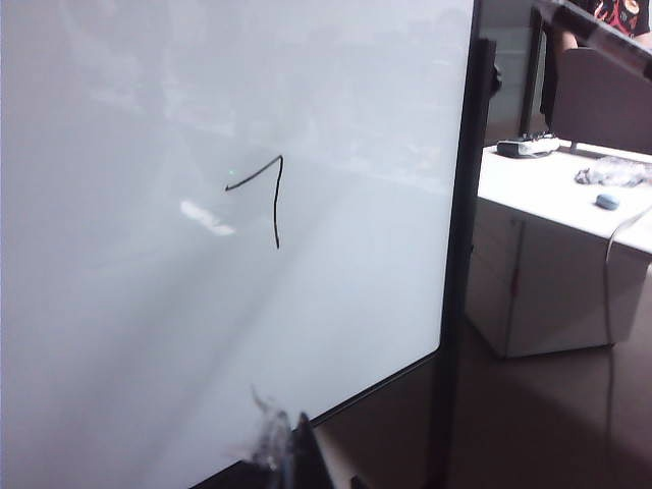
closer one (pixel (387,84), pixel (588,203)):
pixel (387,84)
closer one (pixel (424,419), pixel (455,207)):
pixel (455,207)
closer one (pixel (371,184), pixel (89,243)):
pixel (89,243)
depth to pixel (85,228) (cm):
38.1
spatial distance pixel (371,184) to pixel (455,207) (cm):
17.5
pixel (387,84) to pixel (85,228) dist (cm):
34.7
